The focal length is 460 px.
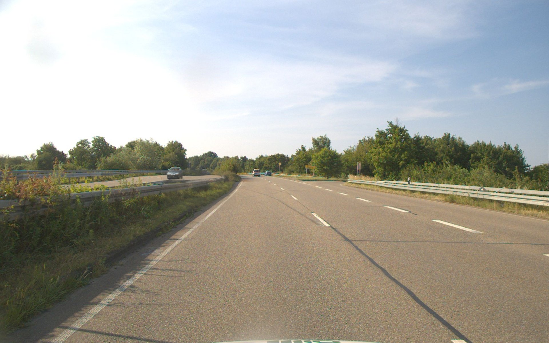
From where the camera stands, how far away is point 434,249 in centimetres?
915

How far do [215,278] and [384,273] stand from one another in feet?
8.16

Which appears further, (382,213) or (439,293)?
(382,213)

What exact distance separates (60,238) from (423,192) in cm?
2695

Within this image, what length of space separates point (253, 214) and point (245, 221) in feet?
7.51

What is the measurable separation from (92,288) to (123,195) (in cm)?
593

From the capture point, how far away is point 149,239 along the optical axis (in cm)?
992

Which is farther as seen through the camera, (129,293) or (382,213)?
(382,213)

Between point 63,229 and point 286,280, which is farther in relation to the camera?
point 63,229

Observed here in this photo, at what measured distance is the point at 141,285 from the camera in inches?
237

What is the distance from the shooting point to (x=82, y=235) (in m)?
8.75

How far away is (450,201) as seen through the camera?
24.3 metres

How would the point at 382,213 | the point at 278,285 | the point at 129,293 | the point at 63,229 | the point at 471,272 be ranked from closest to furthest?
the point at 129,293 → the point at 278,285 → the point at 471,272 → the point at 63,229 → the point at 382,213

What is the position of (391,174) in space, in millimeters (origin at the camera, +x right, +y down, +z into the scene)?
(14350, 678, 59017)

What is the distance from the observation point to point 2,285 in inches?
208

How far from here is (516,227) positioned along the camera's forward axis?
42.1ft

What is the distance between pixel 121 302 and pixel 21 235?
8.15 ft

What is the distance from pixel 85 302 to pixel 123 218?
631cm

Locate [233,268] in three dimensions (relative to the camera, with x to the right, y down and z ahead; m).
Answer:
(-0.71, 1.48, 7.20)

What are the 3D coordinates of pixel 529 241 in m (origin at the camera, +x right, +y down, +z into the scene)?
(5.66, 1.57, 10.43)

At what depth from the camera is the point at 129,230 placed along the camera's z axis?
9804 mm

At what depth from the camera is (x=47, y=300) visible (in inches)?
199

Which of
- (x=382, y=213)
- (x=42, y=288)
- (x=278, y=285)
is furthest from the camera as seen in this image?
(x=382, y=213)
